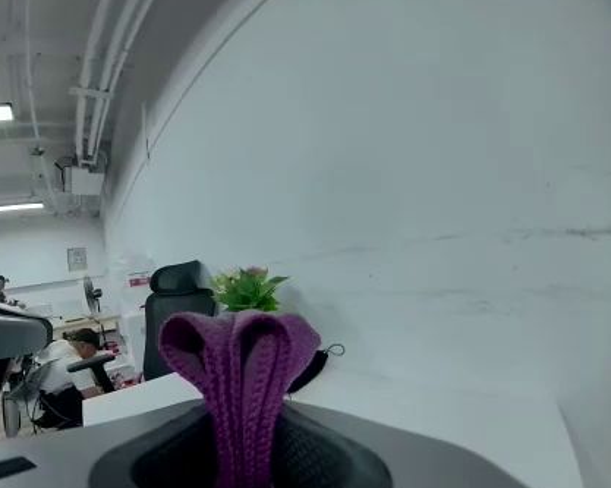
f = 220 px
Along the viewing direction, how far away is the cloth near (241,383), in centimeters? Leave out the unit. 7.3
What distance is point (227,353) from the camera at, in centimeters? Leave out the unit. 7.6
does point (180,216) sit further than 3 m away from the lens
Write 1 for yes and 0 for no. 0
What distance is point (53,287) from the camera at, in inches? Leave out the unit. 96.7
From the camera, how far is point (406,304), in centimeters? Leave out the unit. 46.7
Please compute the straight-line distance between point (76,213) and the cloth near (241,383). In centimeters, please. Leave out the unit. 547.3
